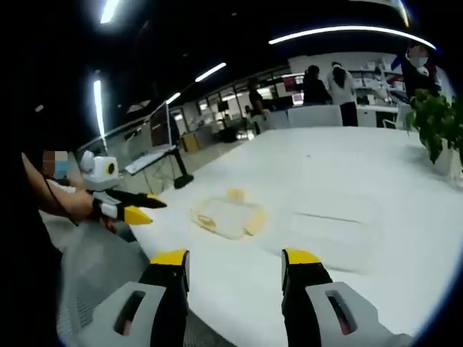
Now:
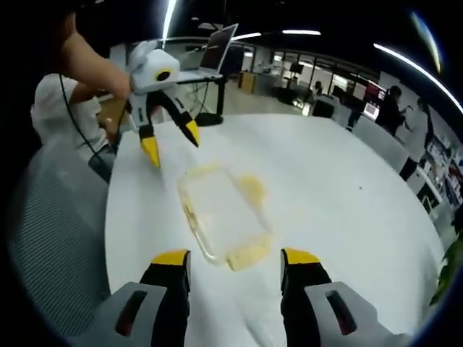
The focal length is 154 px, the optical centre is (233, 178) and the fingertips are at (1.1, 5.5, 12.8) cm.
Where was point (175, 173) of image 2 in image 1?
[181, 213]
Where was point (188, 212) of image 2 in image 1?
[206, 224]
